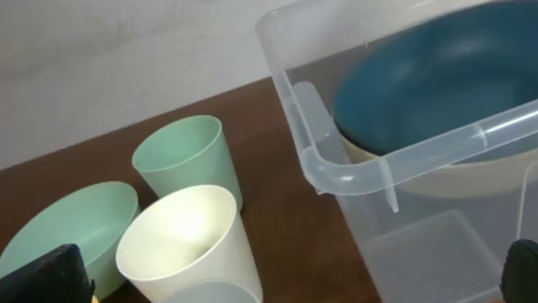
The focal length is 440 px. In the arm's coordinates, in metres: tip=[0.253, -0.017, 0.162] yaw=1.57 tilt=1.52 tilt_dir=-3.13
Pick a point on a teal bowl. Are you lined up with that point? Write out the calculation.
Teal bowl: pixel (86, 220)
Where the gripper would land if lowered vertically: below the image
Error right in the image: about -0.257 m
Error up in the image: about 0.246 m
Image right, in the arm's axes = (cos(yaw), sin(yaw)) = (cos(1.57), sin(1.57)) = (0.001, 1.000)
Image up, in the arm's axes = (-sin(yaw), cos(yaw)) = (-1.000, 0.001)
Move = error right * image right + error up * image up = -0.257 * (0.001, 1.000) + 0.246 * (-1.000, 0.001) = (-0.246, -0.257) m
Target = tip + move = (0.253, -0.017) + (-0.246, -0.257) = (0.007, -0.274) m
Distance to move = sqrt((-0.246)^2 + (-0.257)^2) = 0.356 m
Lined up (within 0.02 m)? 0.356 >= 0.02, so no
